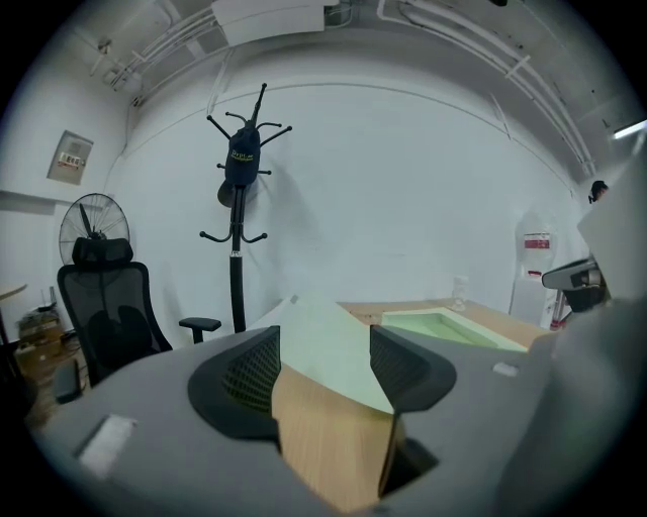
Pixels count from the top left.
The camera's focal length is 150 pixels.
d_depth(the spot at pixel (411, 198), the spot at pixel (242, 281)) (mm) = 122
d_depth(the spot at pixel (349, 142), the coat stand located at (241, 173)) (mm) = 200
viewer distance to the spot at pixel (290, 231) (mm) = 708
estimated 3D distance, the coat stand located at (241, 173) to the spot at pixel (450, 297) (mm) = 1148
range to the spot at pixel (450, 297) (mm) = 693
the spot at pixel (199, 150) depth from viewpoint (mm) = 697
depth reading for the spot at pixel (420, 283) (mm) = 698
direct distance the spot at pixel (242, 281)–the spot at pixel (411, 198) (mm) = 868
